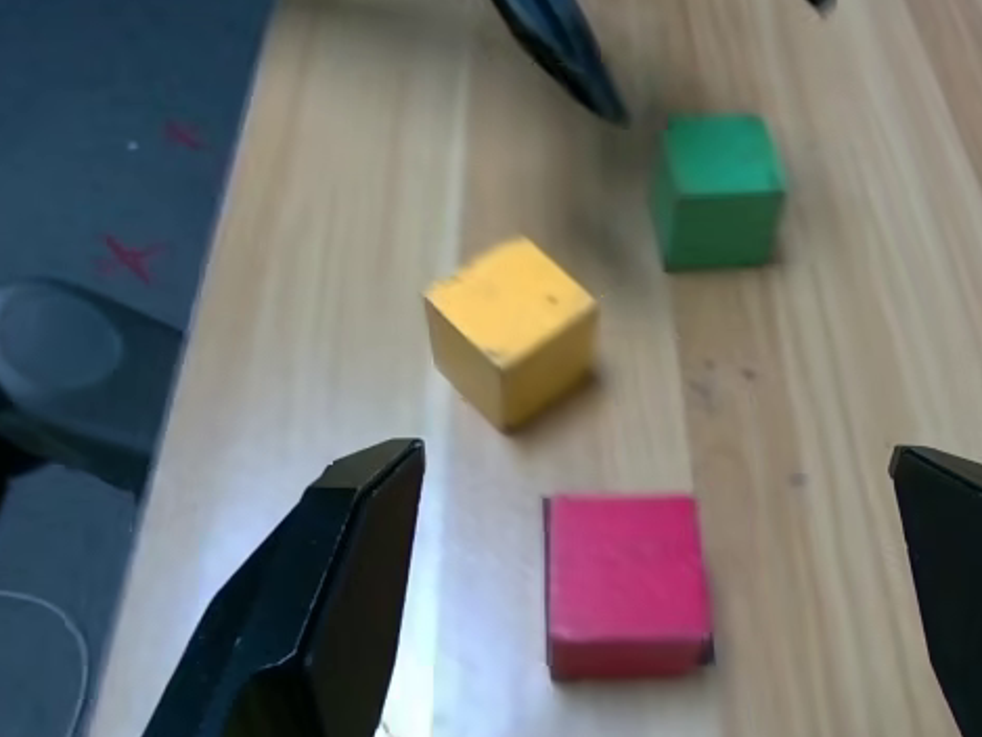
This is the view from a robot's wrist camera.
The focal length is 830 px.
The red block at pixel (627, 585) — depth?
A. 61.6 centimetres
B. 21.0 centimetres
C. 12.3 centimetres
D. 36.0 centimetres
B
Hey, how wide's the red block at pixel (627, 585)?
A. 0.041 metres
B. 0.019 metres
A
